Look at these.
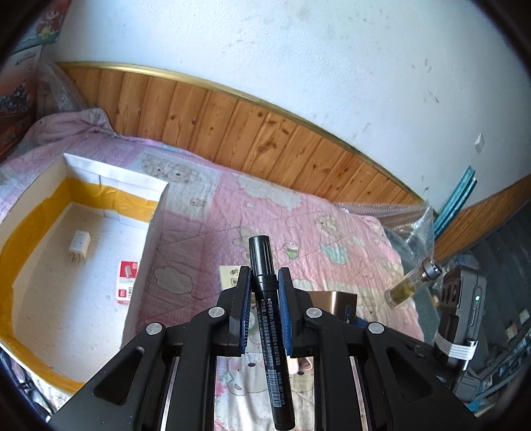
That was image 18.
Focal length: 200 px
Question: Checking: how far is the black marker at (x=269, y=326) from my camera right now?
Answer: 10.2 cm

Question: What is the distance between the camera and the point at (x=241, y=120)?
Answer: 53.0 cm

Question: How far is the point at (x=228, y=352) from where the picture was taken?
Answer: 6.6 cm

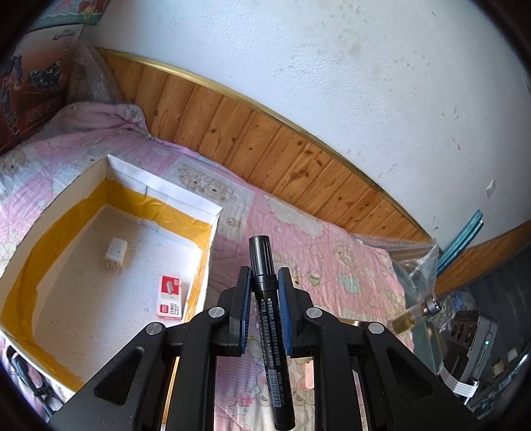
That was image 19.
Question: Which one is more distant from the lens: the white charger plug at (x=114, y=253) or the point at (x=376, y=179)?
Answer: The point at (x=376, y=179)

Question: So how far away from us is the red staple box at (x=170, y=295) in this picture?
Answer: 27.6 cm

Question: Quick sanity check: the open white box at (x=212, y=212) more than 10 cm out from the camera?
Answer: Yes

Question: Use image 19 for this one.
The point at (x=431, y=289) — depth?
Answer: 79.0 cm

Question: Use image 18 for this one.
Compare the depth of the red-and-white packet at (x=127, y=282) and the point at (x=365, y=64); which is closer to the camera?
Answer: The red-and-white packet at (x=127, y=282)

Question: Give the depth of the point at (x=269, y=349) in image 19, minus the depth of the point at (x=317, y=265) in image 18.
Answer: -38.0 cm

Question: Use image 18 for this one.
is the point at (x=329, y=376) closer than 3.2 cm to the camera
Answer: No

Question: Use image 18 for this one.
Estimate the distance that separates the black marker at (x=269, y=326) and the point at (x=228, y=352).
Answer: 4.1 cm

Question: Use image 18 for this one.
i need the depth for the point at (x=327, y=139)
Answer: 58.1 cm

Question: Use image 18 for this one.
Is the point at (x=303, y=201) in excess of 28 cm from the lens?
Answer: Yes

